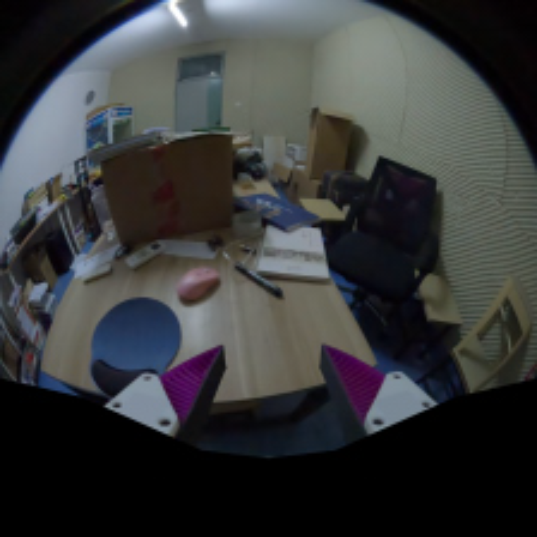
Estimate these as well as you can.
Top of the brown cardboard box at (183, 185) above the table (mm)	290
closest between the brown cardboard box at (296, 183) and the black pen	black pen
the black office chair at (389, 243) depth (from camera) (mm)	1207
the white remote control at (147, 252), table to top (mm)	17
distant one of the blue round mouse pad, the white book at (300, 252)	white book
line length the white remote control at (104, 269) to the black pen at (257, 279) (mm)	473
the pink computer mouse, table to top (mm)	32
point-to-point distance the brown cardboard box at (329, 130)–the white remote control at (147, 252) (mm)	2034
